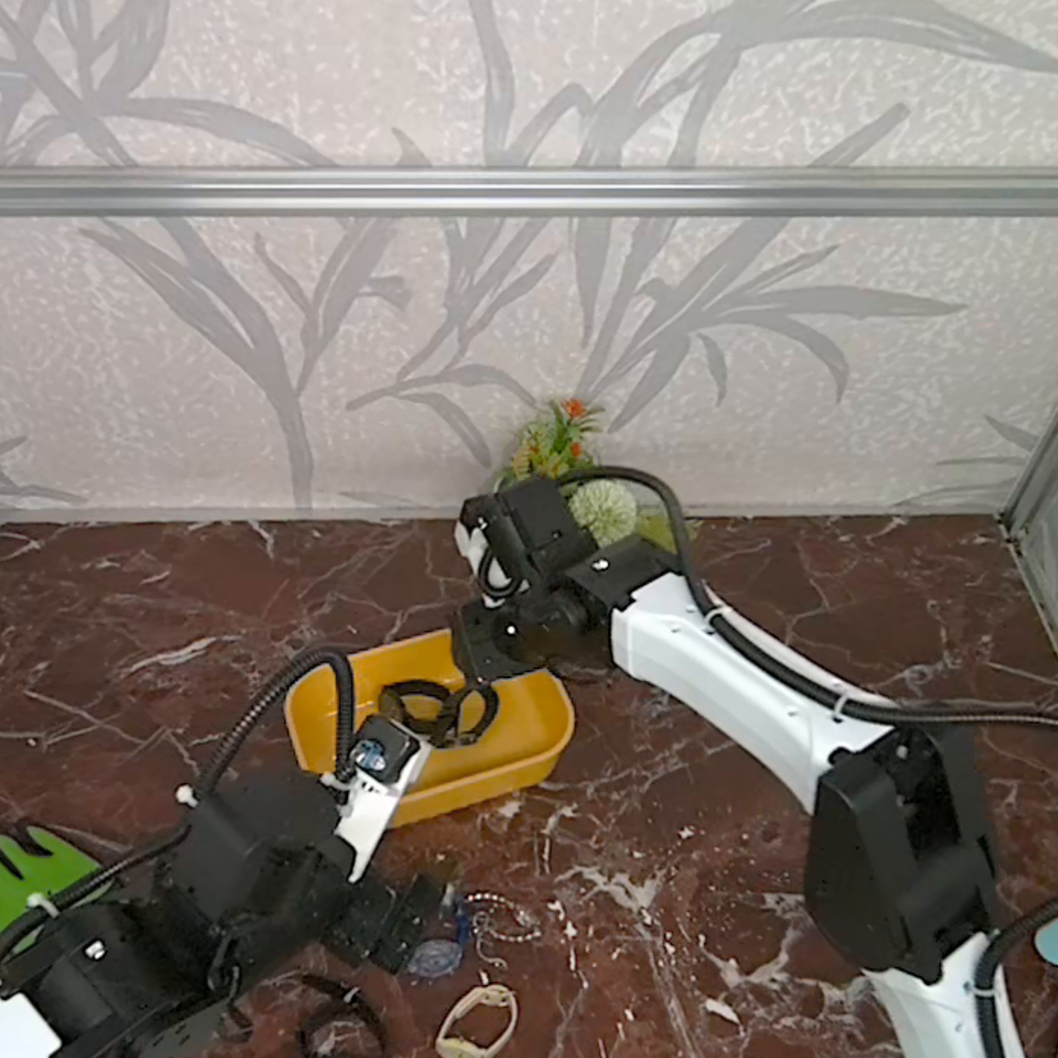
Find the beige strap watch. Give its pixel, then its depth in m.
(484, 1014), 0.883 m
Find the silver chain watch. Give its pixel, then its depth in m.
(506, 921), 0.926 m
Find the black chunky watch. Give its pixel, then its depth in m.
(339, 1043), 0.873 m
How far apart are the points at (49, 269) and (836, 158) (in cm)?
71.4
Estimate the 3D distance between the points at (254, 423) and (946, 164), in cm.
69.6
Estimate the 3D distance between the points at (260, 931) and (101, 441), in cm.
75.5
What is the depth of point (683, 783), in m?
1.027
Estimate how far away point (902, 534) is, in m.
1.223
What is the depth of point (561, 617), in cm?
73.1
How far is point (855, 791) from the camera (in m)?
0.565
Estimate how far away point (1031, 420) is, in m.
1.185
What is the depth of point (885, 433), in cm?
120.2
